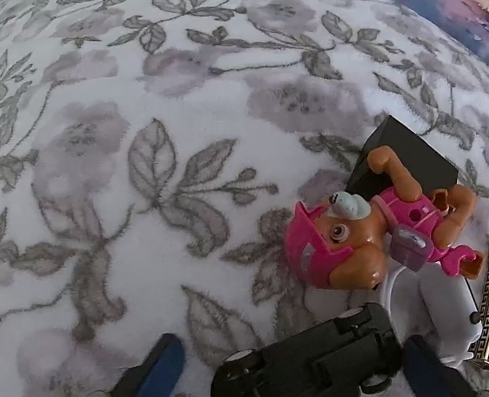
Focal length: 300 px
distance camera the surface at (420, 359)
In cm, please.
7.6 cm
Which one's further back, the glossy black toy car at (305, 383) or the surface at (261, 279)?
the surface at (261, 279)
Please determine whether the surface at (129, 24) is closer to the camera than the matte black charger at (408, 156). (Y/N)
N
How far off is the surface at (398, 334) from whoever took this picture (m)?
0.117 m
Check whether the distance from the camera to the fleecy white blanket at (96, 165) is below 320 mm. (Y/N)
Y
